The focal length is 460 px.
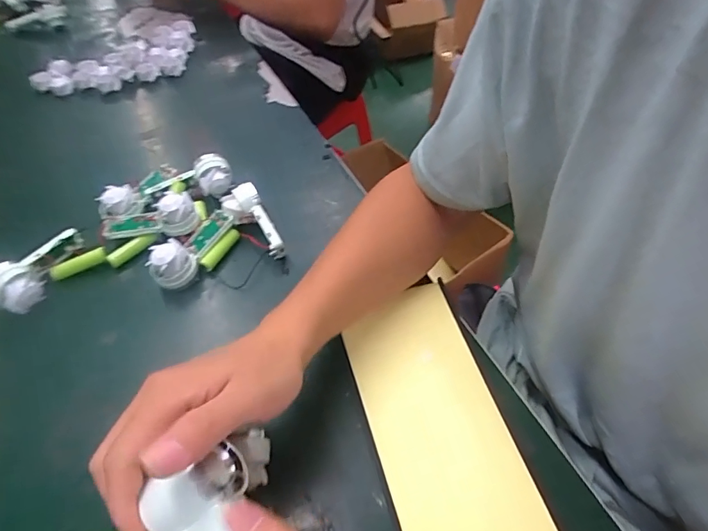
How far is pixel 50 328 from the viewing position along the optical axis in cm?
41.7

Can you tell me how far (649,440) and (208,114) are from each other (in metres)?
0.597

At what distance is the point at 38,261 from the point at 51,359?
0.095m

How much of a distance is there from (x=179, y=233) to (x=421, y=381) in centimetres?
27.2

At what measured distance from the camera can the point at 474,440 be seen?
37.5 centimetres

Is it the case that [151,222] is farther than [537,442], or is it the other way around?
[151,222]

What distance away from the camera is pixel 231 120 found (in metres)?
0.613

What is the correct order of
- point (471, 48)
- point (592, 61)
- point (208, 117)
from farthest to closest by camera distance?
point (208, 117) > point (471, 48) > point (592, 61)

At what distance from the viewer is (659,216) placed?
9.37 inches

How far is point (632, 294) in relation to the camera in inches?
10.77

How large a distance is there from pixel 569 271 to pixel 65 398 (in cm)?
40.9

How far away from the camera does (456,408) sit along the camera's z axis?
38.5 cm

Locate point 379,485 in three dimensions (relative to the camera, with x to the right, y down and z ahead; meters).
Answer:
(0.019, 0.161, 0.337)

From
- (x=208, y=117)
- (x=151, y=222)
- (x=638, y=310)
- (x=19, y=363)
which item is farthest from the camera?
(x=208, y=117)

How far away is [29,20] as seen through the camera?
0.749 m

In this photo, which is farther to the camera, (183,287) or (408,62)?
(408,62)

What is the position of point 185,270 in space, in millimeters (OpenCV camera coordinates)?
(-159, 5, 434)

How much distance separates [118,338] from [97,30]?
2.042 feet

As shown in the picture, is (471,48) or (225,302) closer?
(471,48)

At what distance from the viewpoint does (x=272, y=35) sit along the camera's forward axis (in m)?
0.923

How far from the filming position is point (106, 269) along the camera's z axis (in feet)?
1.476

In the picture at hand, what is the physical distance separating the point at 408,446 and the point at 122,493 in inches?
8.70

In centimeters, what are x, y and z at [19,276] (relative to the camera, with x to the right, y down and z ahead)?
(-30.0, 0.9, 41.3)
